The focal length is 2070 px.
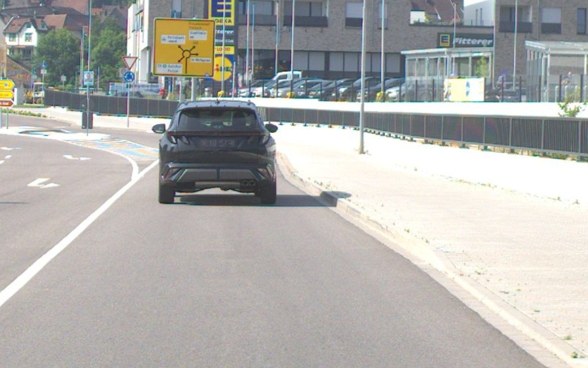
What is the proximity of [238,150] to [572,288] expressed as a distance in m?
14.0

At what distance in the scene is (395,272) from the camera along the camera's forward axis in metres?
20.0

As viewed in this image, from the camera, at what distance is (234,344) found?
44.9ft

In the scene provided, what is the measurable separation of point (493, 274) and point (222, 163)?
12.5 metres

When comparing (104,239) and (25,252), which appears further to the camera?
(104,239)

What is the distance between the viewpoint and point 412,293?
1780 centimetres

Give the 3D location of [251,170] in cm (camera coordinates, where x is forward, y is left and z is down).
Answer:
(3160, 65, -20)

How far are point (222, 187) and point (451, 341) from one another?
17.8m

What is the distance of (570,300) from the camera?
1663 centimetres

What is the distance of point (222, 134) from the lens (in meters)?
31.6

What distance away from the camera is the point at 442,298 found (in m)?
17.3

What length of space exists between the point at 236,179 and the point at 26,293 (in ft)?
47.2

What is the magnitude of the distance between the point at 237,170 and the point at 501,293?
46.9 ft

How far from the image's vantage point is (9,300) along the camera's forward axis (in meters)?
16.6

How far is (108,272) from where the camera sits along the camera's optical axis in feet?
64.3

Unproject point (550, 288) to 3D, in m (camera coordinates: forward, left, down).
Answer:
(17.99, -2.22, 0.89)

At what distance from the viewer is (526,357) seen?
13.2 metres

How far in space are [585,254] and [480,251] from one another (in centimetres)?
109

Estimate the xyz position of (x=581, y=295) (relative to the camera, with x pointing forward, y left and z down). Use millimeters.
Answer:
(17239, -2385, 915)
